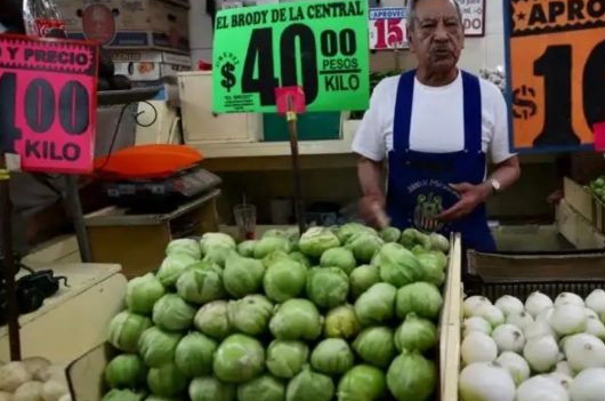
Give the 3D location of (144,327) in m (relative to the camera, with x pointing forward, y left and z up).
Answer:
(1.07, 0.26, -0.21)

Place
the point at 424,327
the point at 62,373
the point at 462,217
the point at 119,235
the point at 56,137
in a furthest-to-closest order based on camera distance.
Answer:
1. the point at 119,235
2. the point at 462,217
3. the point at 56,137
4. the point at 62,373
5. the point at 424,327

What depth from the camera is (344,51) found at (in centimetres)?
167

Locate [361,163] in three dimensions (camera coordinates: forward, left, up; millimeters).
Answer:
(2417, -212, 132)

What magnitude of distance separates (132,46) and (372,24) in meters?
1.50

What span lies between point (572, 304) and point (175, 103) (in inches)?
107

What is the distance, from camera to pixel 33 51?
142 centimetres

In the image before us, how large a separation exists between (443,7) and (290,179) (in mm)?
2471

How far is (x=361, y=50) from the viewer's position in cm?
167

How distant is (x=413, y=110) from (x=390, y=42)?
2098mm

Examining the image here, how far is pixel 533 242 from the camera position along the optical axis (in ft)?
10.7

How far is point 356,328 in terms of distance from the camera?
102 centimetres

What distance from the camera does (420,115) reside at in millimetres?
2264

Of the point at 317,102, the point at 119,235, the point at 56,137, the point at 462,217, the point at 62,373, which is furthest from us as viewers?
the point at 119,235

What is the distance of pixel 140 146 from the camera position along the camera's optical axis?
10.3 feet

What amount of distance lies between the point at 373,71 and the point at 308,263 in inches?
120

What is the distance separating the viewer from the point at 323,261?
1.13 metres

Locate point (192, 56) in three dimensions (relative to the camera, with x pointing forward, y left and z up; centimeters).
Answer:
(476, 78, 102)

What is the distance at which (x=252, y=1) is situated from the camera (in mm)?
4188

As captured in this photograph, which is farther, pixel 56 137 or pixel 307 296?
pixel 56 137

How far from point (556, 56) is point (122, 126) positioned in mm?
2528

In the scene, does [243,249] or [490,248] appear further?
[490,248]
